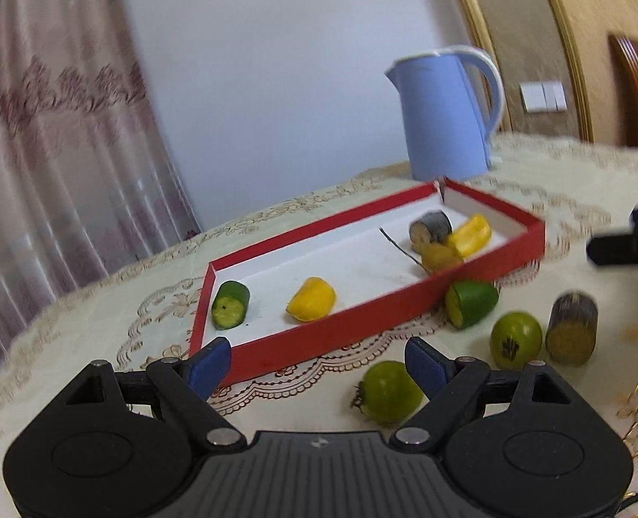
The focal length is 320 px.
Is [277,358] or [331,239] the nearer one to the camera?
[277,358]

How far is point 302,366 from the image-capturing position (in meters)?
0.223

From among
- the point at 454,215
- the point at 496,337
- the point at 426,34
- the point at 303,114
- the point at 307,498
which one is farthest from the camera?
the point at 303,114

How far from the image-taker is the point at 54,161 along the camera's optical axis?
690 millimetres

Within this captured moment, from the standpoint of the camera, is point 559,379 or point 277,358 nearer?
point 559,379

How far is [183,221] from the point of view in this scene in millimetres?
1310

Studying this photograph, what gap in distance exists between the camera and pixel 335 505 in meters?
0.043

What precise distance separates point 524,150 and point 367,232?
477 millimetres

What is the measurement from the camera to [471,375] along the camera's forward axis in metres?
0.082

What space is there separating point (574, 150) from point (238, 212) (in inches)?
47.06

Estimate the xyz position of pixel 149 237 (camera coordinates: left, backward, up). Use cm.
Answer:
(65.7, -112.7, 8.5)

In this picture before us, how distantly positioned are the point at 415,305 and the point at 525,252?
0.370 feet

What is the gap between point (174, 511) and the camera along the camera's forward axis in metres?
0.038

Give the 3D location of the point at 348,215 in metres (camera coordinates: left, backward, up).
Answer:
(-0.036, -0.388, 0.053)

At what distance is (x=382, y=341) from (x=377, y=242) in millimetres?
162

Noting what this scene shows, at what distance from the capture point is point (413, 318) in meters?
0.231

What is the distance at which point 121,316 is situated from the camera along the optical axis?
0.390 m

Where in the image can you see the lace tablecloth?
(550, 181)
